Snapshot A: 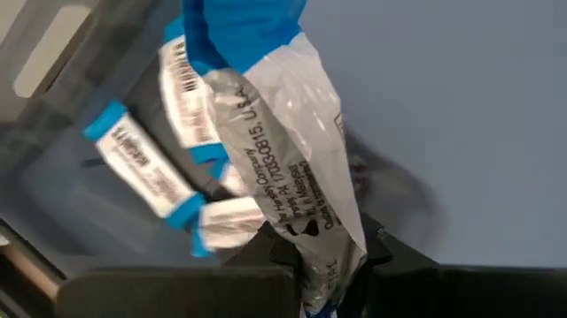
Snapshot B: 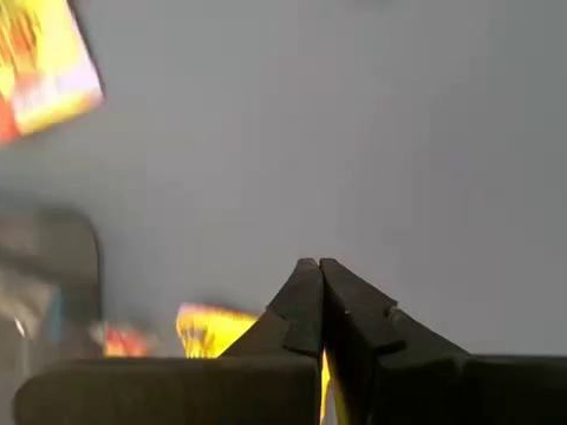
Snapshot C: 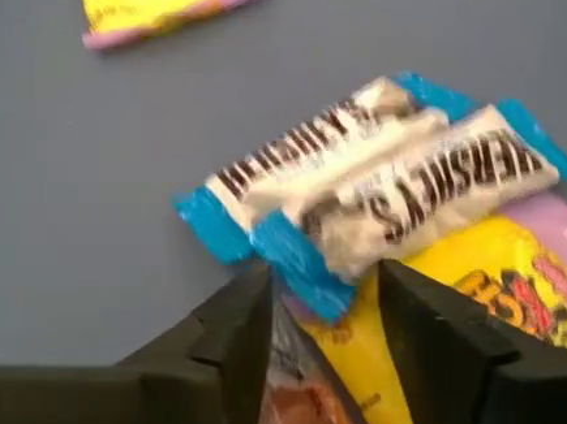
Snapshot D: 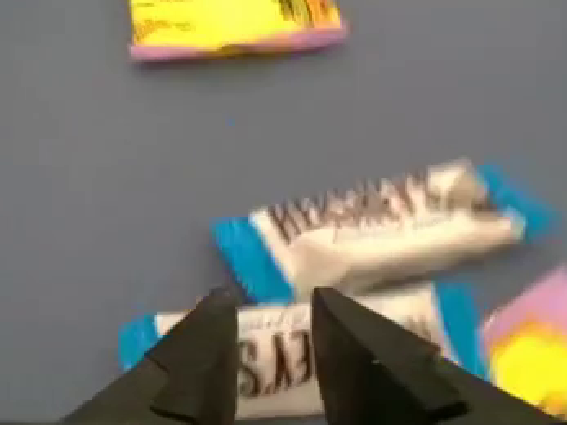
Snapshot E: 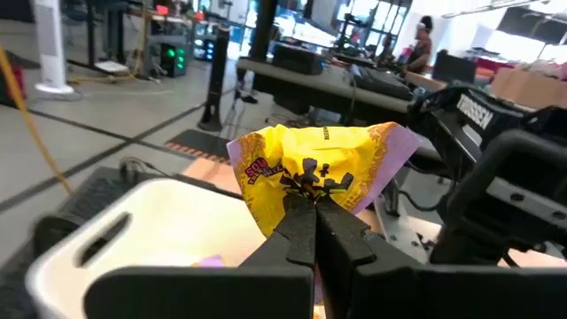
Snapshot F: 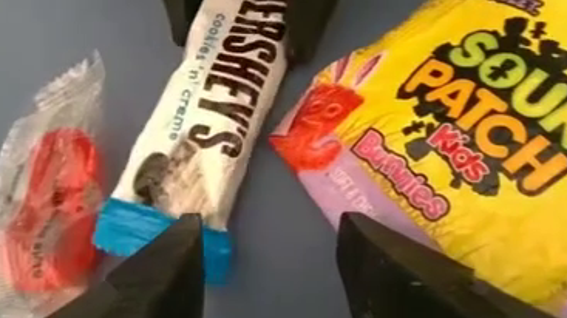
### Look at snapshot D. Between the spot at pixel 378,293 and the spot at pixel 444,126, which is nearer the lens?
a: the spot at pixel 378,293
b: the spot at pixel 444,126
a

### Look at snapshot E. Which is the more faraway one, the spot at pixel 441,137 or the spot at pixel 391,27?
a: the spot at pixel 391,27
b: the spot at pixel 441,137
a

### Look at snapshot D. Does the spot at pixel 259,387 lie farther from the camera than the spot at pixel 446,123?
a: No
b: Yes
a

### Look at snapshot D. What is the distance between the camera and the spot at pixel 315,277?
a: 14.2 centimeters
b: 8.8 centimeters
a

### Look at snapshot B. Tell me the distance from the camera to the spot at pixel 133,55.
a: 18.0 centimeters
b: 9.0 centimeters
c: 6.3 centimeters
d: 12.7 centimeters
a

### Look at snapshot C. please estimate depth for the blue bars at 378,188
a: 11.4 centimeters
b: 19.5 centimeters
a

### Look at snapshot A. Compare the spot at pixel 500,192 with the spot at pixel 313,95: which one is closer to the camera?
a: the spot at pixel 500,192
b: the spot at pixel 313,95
b

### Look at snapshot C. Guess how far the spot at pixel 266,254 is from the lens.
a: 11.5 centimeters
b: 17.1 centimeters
a

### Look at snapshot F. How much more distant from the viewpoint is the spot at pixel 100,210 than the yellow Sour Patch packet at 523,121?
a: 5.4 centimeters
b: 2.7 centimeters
b

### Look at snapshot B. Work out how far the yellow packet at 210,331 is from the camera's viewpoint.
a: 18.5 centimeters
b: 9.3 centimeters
a

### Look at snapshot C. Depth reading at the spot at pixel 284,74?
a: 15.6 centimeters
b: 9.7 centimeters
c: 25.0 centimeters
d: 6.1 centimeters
a

